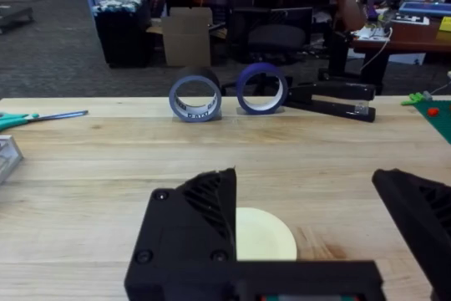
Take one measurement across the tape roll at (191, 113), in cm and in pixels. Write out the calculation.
Physical size ≈ 9.9 cm
Edges: (195, 67), (195, 121)
Apparent size = 121 − 67 = 54 px
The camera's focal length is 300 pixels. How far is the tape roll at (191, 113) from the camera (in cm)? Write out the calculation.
Distance from the camera = focal length × physical size ÷ apparent size = 300 × 9.9 ÷ 54 = 55.0 cm
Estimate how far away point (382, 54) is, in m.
1.413
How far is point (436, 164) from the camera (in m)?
0.468
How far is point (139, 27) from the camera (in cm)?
279.1
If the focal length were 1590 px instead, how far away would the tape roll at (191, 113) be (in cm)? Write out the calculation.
Distance from the camera = focal length × physical size ÷ apparent size = 1590 × 9.9 ÷ 54 = 291.5 cm
